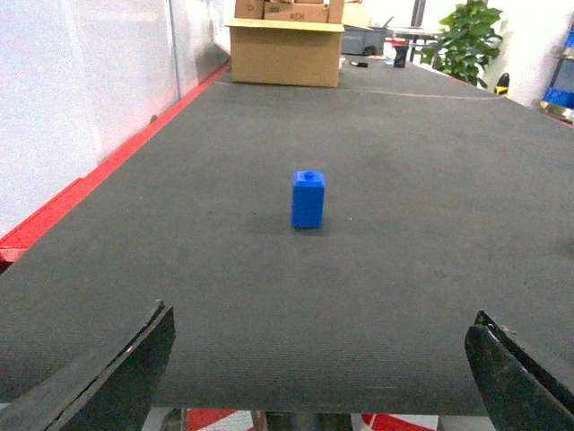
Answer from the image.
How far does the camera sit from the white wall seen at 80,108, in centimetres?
67.8 cm from the camera.

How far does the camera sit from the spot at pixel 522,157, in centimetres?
90.1 cm from the camera.

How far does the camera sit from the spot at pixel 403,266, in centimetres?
47.7 cm from the camera.

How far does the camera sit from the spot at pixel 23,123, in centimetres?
53.9 cm from the camera.

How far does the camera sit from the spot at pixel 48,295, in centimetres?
40.2 cm from the camera.

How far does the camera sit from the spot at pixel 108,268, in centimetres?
44.6 cm from the camera.

